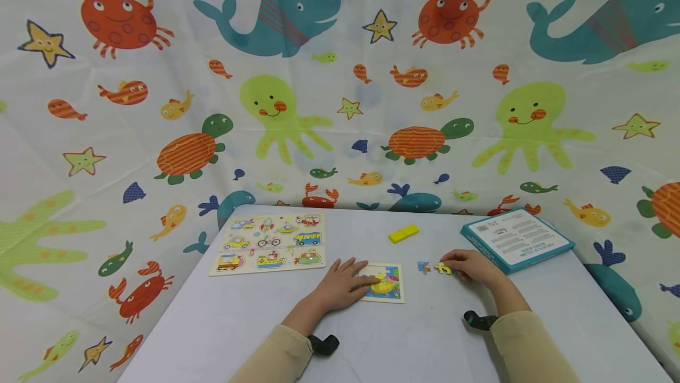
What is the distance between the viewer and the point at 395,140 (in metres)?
0.676

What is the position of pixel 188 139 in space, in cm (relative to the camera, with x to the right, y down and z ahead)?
(-39.3, -14.6, 61.8)

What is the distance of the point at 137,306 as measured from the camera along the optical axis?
2.017 feet

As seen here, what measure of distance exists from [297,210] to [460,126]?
0.555 m

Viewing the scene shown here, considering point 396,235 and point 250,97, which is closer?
point 250,97

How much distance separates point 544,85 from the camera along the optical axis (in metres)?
0.542

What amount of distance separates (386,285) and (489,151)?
47.8cm

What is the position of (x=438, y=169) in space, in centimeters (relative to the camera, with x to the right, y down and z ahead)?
(27.5, -7.5, 74.1)

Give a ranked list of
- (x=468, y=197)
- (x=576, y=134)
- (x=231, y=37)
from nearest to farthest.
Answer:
1. (x=231, y=37)
2. (x=576, y=134)
3. (x=468, y=197)

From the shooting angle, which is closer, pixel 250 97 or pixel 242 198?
pixel 250 97

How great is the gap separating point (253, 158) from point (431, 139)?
1.691ft

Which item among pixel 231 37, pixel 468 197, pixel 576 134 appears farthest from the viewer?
pixel 468 197

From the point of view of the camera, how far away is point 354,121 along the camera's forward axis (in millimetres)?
650

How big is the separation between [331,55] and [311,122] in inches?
7.22

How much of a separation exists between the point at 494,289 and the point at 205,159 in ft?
2.562

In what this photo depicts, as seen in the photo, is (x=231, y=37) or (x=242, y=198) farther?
(x=242, y=198)

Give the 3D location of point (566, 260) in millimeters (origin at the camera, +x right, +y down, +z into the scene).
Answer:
(567, 194, 638)

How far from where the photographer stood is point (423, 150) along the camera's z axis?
69.9 cm

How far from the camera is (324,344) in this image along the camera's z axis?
47.8 cm

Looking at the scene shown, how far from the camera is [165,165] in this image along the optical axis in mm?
600

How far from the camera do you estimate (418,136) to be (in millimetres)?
665

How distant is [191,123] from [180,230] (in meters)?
0.316

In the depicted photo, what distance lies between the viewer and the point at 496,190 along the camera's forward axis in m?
0.755
